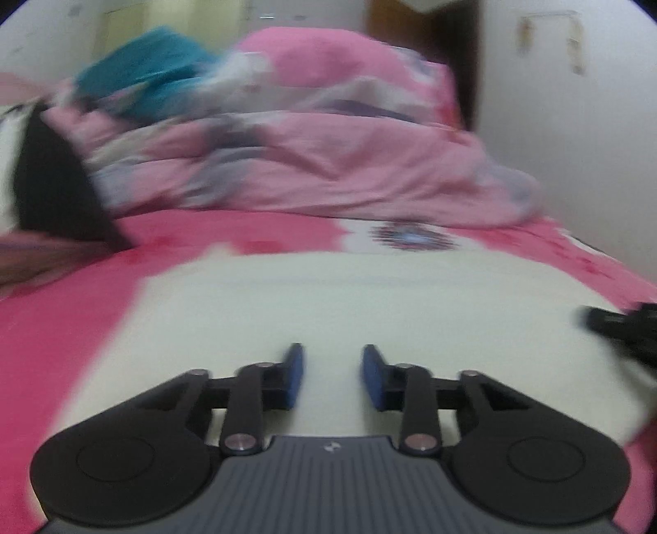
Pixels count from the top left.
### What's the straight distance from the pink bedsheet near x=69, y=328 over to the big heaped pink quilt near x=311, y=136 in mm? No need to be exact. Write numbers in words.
five hundred twenty-four millimetres

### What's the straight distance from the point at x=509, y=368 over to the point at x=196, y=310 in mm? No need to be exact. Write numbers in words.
one hundred ninety-eight millimetres

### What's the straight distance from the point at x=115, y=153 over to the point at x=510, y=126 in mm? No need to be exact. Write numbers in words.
two thousand thirty-nine millimetres

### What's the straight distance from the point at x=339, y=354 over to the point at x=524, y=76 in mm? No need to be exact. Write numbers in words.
two thousand ninety-five millimetres

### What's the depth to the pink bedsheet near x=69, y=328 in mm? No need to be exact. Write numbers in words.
one hundred eighty-seven millimetres

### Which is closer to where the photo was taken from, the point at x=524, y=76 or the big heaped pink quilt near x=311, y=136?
the big heaped pink quilt near x=311, y=136

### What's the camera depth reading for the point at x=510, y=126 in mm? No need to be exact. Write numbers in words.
one thousand five hundred twenty-five millimetres

